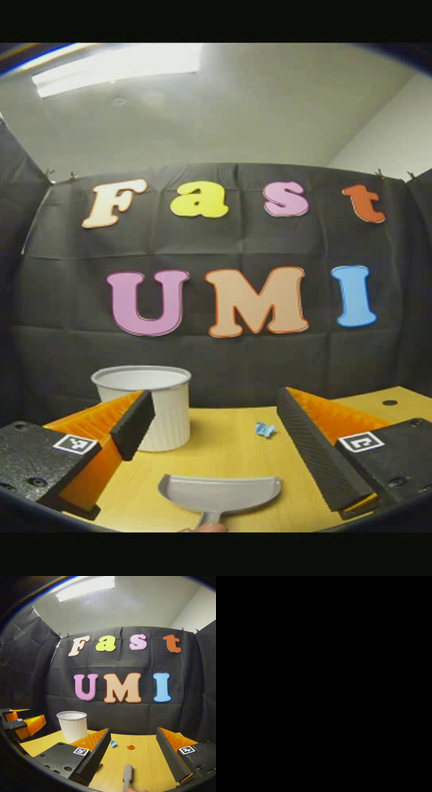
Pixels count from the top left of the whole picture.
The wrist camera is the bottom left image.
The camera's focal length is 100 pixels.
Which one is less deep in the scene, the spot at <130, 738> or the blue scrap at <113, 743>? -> the blue scrap at <113, 743>
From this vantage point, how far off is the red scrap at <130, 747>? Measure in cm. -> 54.6 centimeters
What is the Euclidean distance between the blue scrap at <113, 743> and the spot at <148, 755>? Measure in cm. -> 28.0 centimeters
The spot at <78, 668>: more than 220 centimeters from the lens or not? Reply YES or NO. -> NO
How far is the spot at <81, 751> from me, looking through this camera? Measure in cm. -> 7.8 centimeters
